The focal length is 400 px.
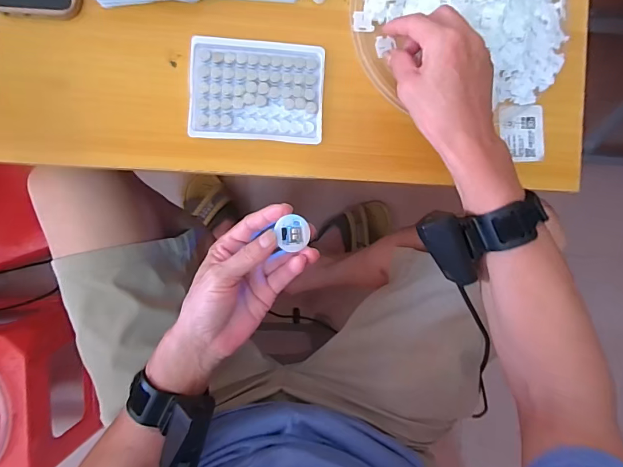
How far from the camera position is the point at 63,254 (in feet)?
1.409

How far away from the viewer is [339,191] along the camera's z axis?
35.55 inches

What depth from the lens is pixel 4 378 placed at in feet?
1.755

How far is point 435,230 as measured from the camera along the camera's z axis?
36.0 cm

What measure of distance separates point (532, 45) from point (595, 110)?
0.564 metres

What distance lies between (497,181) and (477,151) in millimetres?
29

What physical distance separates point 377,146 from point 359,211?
42.5 centimetres

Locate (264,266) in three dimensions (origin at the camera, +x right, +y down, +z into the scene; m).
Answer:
(-0.045, 0.031, 0.379)

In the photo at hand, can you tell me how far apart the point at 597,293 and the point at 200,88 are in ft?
3.654

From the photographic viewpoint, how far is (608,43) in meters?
0.803

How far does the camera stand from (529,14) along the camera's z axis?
0.408 m

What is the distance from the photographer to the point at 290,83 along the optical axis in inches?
15.55

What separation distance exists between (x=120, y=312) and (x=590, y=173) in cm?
110.0

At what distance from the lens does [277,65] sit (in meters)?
0.390

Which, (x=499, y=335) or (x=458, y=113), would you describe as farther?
(x=499, y=335)

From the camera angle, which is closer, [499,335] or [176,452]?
[176,452]

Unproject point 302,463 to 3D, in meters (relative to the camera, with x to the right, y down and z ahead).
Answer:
(-0.009, 0.211, 0.364)

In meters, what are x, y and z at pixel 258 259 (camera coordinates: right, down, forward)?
(-0.046, 0.022, 0.341)

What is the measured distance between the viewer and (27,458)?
0.547 metres

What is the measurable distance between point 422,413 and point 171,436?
0.878 feet

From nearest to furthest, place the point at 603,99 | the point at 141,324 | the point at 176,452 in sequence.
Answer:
the point at 176,452, the point at 141,324, the point at 603,99

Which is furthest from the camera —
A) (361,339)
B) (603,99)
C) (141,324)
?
(603,99)
